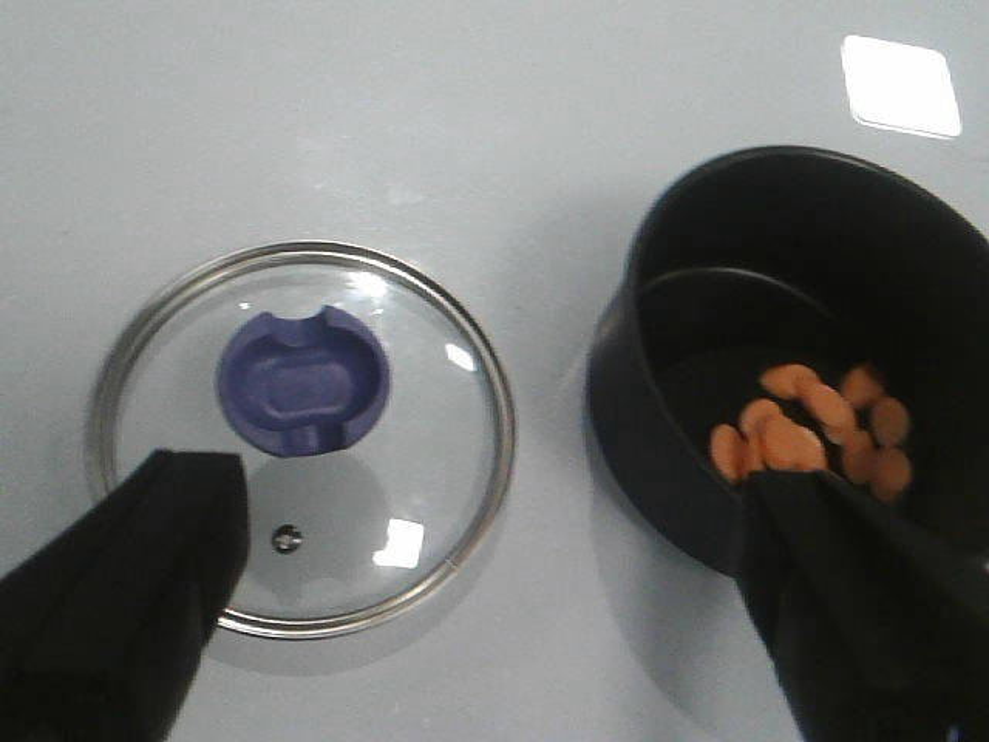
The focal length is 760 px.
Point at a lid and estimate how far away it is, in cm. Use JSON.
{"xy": [314, 359], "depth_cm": 29.1}
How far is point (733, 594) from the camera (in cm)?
32.7
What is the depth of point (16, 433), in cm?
31.0
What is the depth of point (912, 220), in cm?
31.6
